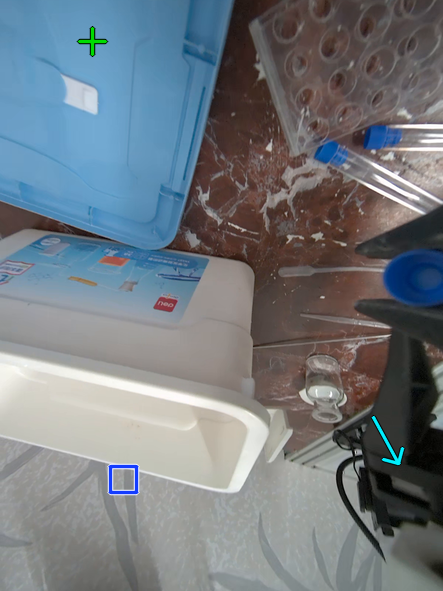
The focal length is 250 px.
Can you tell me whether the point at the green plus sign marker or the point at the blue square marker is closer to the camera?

point at the green plus sign marker

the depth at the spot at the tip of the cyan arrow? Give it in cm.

13.0

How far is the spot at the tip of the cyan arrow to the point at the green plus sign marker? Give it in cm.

31.9

